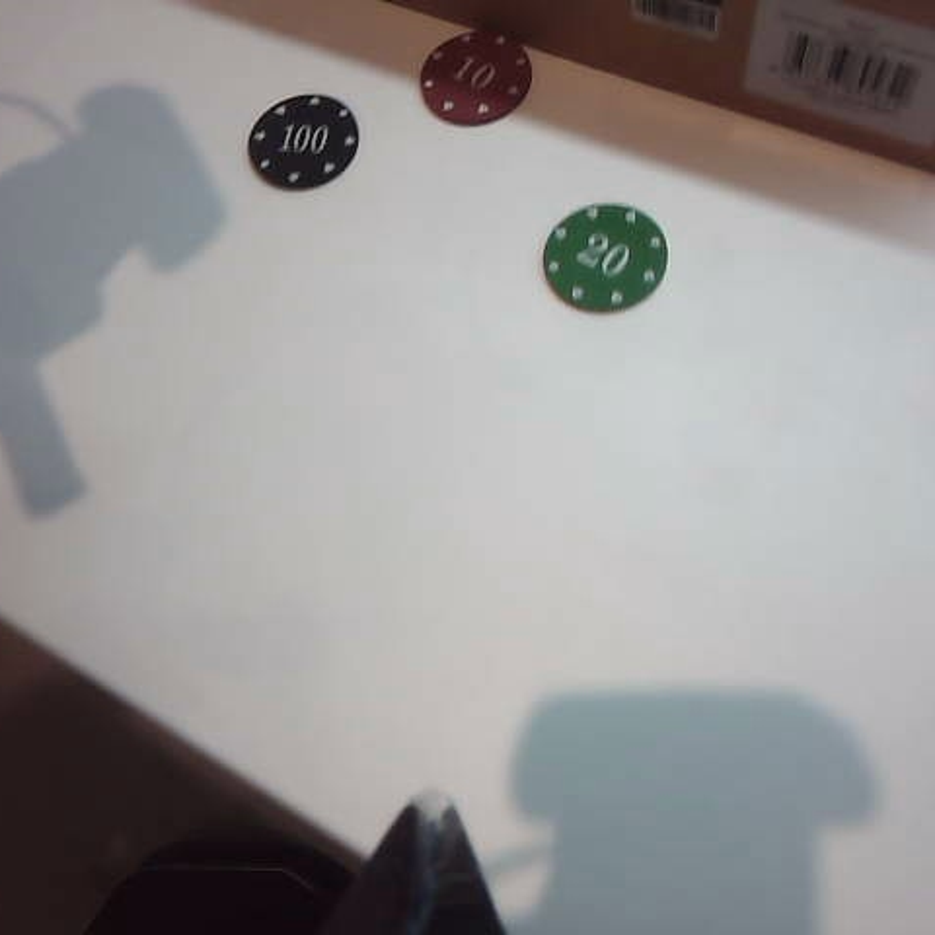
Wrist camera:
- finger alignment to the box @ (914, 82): 0.116m to the right and 0.043m up.
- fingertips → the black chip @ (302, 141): 0.262m.
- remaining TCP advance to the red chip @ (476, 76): 0.266m.
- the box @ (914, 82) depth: 0.247m.
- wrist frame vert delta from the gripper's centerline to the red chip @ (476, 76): 0.036m up.
